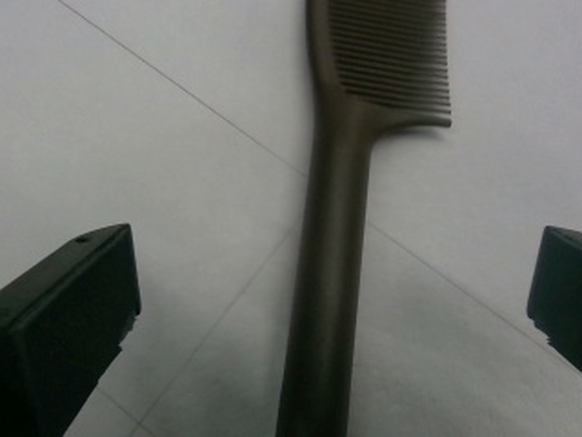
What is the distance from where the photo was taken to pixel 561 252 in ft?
0.26

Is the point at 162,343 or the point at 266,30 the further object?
the point at 266,30

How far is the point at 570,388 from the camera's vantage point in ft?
0.39

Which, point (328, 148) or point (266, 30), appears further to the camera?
point (266, 30)

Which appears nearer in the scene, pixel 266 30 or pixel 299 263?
pixel 299 263

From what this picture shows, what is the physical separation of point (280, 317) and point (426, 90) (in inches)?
3.53

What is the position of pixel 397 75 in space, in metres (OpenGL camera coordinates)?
(0.036, 0.048, -0.132)

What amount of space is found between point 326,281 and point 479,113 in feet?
0.27

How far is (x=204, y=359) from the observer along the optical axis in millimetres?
123

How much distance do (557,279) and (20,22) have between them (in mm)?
189

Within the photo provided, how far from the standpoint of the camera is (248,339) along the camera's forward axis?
0.407 ft

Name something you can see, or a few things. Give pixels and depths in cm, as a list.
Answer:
- fine teeth (393, 50): 13.5 cm

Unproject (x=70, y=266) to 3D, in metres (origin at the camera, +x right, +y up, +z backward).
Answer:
(-0.038, -0.008, -0.069)

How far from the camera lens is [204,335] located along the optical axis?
124 mm

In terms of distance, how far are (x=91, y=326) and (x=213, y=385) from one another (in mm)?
61

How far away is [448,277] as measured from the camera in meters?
0.13

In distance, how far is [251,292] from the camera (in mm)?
127

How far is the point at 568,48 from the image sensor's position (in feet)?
0.47
